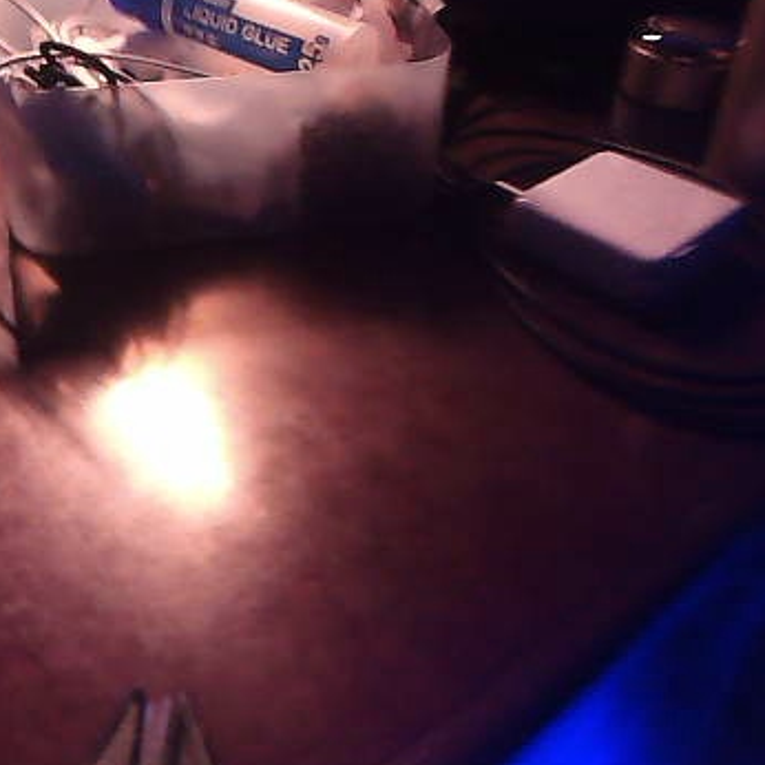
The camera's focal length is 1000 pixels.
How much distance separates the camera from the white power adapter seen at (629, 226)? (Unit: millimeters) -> 454mm
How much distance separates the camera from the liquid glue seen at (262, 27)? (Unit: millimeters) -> 488mm
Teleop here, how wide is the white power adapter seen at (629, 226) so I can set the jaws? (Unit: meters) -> 0.085m
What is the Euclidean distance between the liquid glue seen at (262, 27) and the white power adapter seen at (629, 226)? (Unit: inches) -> 7.7in
